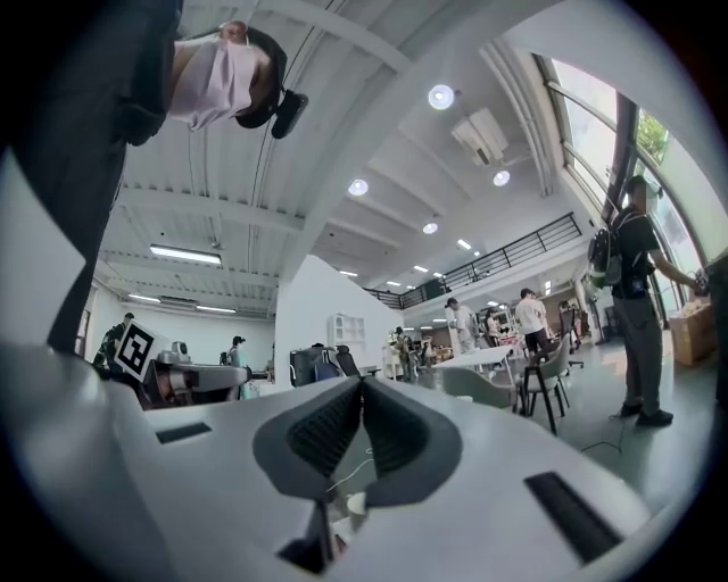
nearer item, the spot at 496,155 vs the spot at 445,148 - The spot at 496,155.
estimated depth of the spot at 334,332 - 4.04 meters.
estimated depth of the spot at 340,243 - 7.15 meters.
